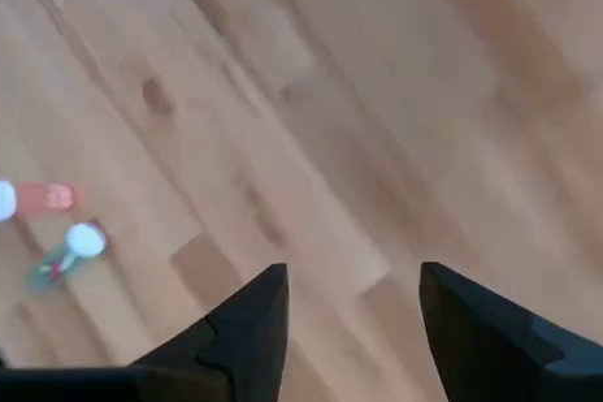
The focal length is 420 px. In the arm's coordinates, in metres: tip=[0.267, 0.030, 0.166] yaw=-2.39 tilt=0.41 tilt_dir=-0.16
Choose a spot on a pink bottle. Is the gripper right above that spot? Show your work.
Pink bottle: pixel (5, 199)
Going straight down, the gripper lands at: (405, 225)
Offset right in the picture ≈ -0.252 m
Offset up in the picture ≈ 0.016 m
Picture right, in the arm's axes = (cos(yaw), sin(yaw)) = (cos(-2.39), sin(-2.39)) = (-0.731, -0.683)
Picture up, in the arm's axes = (-sin(yaw), cos(yaw)) = (0.683, -0.731)
Move = offset right × picture right + offset up × picture up = -0.252 × (-0.731, -0.683) + 0.016 × (0.683, -0.731) = (0.195, 0.160) m
Target = tip + move = (0.267, 0.030) + (0.195, 0.160) = (0.462, 0.190) m
Length of the move = √(0.195² + 0.160²) = 0.252 m
Lined up (within 0.02 m)? 0.252 ≥ 0.02, so no
